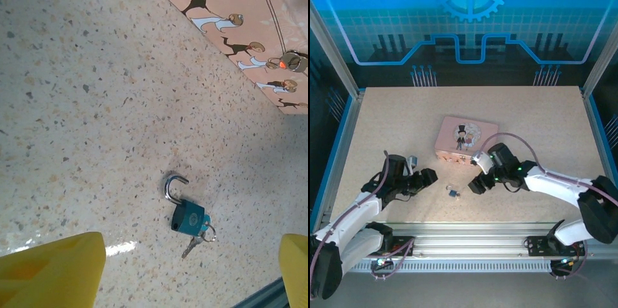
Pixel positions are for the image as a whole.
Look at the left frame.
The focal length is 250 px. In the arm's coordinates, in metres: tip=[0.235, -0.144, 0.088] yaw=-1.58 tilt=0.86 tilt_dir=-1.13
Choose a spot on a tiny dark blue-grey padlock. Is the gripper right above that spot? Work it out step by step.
Tiny dark blue-grey padlock: at (188, 217)
Where the gripper would land: (96, 198)
Error right in the picture ≈ 0.065 m
Error up in the picture ≈ -0.027 m
Picture right, in the arm's axes = (cos(yaw), sin(yaw)) = (cos(-1.58), sin(-1.58)) = (-0.009, -1.000)
Picture up, in the arm's axes = (-sin(yaw), cos(yaw)) = (1.000, -0.009)
Move = error right × picture right + error up × picture up = 0.065 × (-0.009, -1.000) + (-0.027) × (1.000, -0.009) = (-0.028, -0.065) m
New position = tip + move = (0.235, -0.144) + (-0.028, -0.065) = (0.207, -0.209) m
Length of the move = √((-0.028)² + (-0.065)²) = 0.071 m
Lined up (within 0.02 m)? 0.071 ≥ 0.02, so no
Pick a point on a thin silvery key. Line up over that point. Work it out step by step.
Thin silvery key: at (191, 245)
Where the gripper would land: (96, 198)
Error right in the picture ≈ 0.081 m
Error up in the picture ≈ -0.059 m
Picture right, in the arm's axes = (cos(yaw), sin(yaw)) = (cos(-1.58), sin(-1.58)) = (-0.009, -1.000)
Picture up, in the arm's axes = (-sin(yaw), cos(yaw)) = (1.000, -0.009)
Move = error right × picture right + error up × picture up = 0.081 × (-0.009, -1.000) + (-0.059) × (1.000, -0.009) = (-0.060, -0.080) m
New position = tip + move = (0.235, -0.144) + (-0.060, -0.080) = (0.175, -0.224) m
Length of the move = √((-0.060)² + (-0.080)²) = 0.100 m
Lined up already (within 0.02 m)? 0.100 ≥ 0.02, so no
